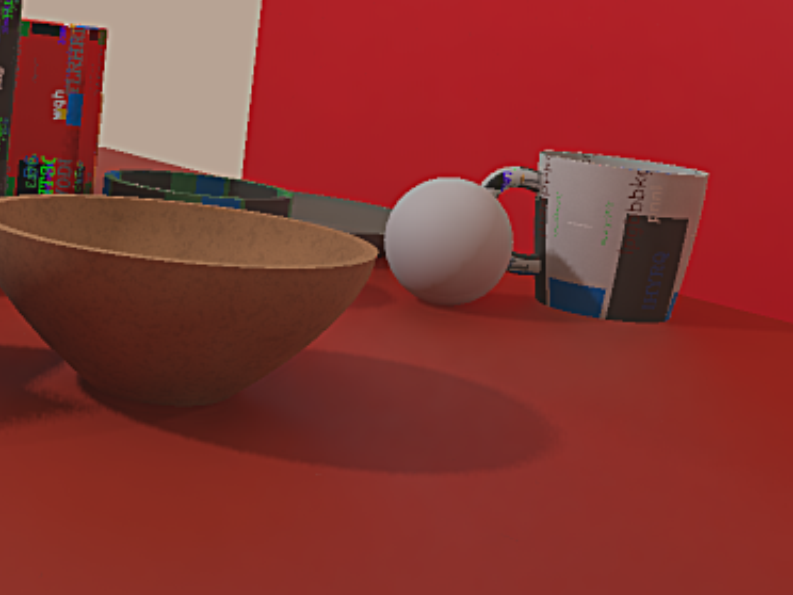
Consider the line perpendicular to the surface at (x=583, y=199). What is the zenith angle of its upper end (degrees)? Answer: 87
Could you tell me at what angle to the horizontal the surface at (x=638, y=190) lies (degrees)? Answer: 88
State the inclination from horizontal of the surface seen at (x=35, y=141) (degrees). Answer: 90
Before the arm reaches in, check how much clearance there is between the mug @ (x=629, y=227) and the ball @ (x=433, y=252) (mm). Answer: 5
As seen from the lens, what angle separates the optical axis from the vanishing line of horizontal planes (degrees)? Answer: 10
